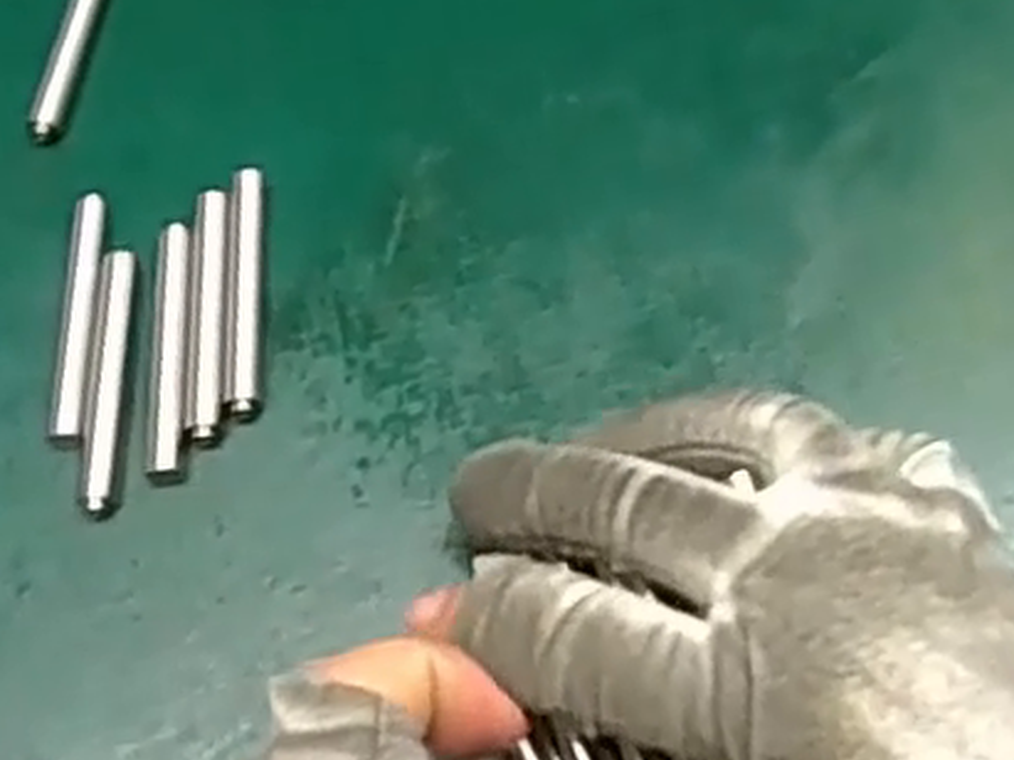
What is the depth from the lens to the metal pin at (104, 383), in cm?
31.3
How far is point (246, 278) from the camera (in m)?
0.32
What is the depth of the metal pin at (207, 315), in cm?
31.9
